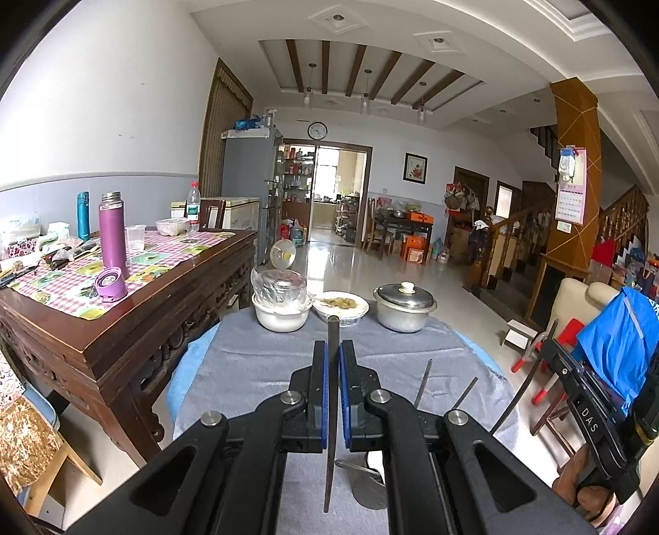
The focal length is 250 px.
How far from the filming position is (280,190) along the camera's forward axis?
3933 mm

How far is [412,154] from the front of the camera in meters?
4.439

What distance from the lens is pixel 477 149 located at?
4.285 m

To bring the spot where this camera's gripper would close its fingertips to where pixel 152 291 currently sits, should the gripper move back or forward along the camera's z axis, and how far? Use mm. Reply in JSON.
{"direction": "forward", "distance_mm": 282}

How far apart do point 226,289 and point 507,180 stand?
636.9 centimetres

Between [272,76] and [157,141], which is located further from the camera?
[272,76]

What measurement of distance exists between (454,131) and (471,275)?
3300 mm

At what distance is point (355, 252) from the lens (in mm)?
4590

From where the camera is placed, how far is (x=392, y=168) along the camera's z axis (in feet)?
14.953

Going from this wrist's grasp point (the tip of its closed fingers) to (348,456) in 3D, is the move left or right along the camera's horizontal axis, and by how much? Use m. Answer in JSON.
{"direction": "right", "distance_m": 0.033}

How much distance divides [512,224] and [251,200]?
132.48 inches

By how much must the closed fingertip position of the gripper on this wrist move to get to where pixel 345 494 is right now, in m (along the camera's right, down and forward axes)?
(0.025, 0.287, 0.153)

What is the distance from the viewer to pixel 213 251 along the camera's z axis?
28.47 inches

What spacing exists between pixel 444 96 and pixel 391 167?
6.391 feet

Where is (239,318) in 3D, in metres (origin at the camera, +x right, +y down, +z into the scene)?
(-0.279, 0.113, 0.753)

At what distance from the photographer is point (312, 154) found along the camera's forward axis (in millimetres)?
4504

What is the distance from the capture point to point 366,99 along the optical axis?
2.693 meters

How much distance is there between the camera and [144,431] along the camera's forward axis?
0.340 meters

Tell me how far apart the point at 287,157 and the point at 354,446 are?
5.163 metres

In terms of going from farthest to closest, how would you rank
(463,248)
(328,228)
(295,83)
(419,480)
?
(328,228), (463,248), (295,83), (419,480)

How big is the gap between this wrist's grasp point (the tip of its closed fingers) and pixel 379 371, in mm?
514

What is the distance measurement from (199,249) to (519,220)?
3.860 meters

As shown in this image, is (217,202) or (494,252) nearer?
(217,202)

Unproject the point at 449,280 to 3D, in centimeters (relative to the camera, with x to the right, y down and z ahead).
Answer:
(185.3, -4.2, 361.0)

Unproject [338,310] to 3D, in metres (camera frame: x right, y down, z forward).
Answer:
(0.030, 0.091, 0.843)

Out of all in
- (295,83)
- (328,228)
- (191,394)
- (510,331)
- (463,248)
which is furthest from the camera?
(328,228)
